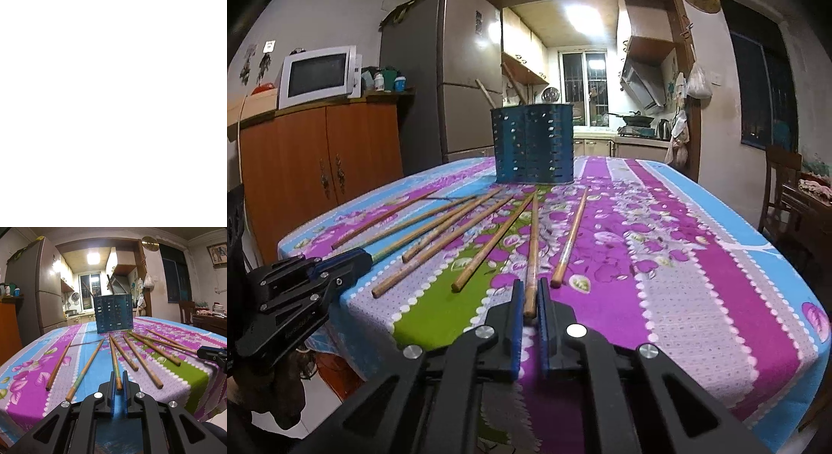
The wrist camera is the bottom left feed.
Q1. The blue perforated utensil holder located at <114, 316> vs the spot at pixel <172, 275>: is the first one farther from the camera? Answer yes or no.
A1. no

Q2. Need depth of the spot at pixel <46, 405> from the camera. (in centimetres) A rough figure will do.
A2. 9 cm

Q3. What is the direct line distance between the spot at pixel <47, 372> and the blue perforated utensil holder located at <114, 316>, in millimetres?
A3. 296 mm

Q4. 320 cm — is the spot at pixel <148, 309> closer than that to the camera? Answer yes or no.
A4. yes

